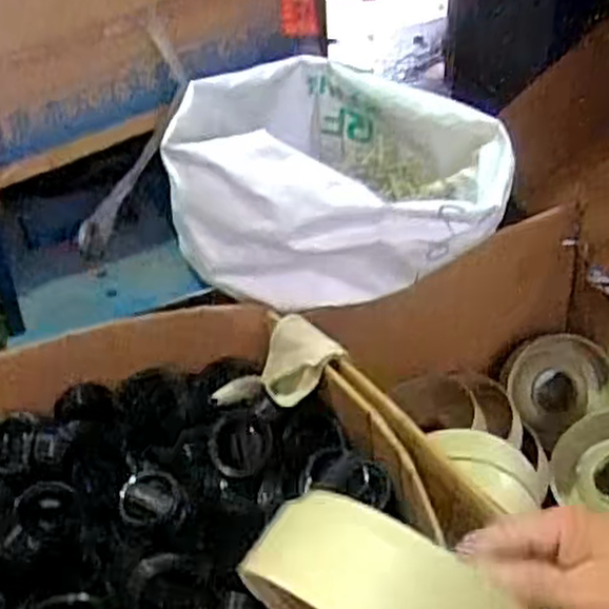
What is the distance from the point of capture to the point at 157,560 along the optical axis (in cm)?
72.8

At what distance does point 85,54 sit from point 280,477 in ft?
1.842

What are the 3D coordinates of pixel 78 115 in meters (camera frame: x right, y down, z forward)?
(-0.284, -0.238, 1.038)

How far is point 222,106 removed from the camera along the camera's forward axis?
1054mm

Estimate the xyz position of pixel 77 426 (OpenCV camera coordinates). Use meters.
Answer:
(-0.262, 0.140, 0.960)

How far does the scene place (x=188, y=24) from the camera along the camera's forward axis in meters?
1.018

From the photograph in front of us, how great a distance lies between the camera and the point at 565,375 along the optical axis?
1132 mm

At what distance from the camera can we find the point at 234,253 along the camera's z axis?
919 millimetres

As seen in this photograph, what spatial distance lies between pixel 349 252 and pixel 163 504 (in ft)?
1.084

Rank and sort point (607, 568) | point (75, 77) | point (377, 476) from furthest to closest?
1. point (75, 77)
2. point (377, 476)
3. point (607, 568)

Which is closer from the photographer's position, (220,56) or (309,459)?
(309,459)

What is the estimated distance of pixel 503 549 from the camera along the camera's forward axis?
41.8 centimetres

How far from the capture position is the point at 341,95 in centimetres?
111.1

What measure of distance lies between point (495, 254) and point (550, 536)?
0.713 meters

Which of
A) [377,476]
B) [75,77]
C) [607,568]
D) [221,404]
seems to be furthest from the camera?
[75,77]

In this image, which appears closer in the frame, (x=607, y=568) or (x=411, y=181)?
(x=607, y=568)

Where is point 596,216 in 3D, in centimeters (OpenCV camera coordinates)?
(38.2, -11.5, 107.4)

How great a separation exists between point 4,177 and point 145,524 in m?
0.480

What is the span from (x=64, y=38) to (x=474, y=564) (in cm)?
80.6

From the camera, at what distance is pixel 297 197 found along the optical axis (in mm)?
859

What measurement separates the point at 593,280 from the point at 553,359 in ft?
0.401

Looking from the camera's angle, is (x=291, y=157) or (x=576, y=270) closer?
(x=291, y=157)

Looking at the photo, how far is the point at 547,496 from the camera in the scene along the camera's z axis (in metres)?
1.039
